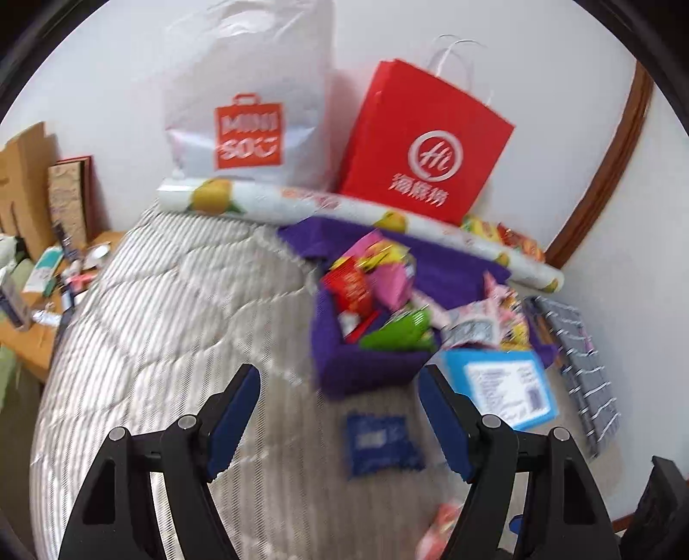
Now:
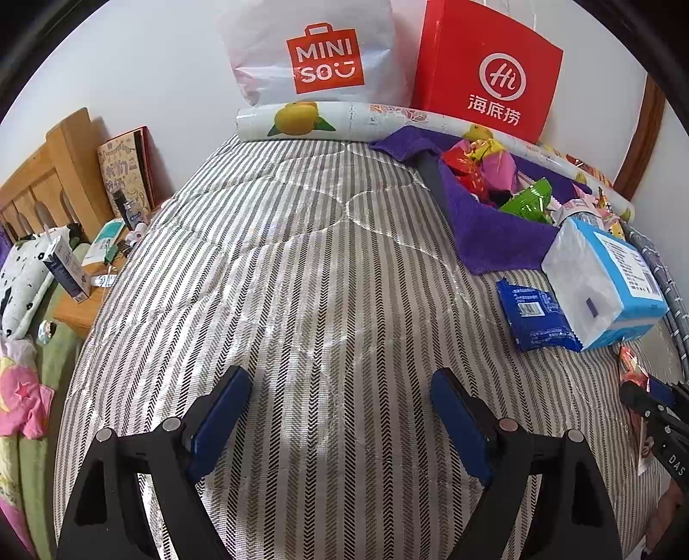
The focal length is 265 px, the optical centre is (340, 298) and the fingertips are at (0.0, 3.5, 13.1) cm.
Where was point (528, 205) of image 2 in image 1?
[399, 335]
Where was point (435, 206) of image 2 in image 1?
[311, 325]
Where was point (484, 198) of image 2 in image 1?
[365, 314]
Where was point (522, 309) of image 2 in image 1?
[363, 441]
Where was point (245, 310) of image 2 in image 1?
[146, 423]
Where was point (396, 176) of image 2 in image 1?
[288, 279]
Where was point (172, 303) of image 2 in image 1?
[96, 405]
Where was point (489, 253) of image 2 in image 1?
[345, 386]
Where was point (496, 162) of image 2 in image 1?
[388, 273]
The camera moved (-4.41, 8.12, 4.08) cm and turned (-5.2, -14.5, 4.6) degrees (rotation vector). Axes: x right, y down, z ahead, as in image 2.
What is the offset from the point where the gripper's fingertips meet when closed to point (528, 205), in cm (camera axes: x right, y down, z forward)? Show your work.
In image 1: (399, 335)
Lens distortion: too large to triangulate
Depth by eye ~ 16.6 cm
Right of the camera ~ 15.4 cm
Down from the camera ~ -7.6 cm
From the fingertips = (right, down, depth) - fingertips = (15.4, -7.6, 16.6) - (0.0, 3.5, 13.1) = (15.4, -11.1, 3.5) cm
If I closed now, would that point be between the fingertips? no
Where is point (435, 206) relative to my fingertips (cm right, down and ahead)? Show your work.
In image 1: (311, 325)
Lens distortion: too large to triangulate
Depth by eye ~ 22.1 cm
Right of the camera ~ 8.7 cm
Down from the camera ~ -8.4 cm
From the fingertips = (right, down, depth) - fingertips = (8.7, -8.4, 22.1) - (0.0, 3.5, 13.1) = (8.7, -11.9, 9.0) cm
If I closed now, would that point be between the fingertips? no
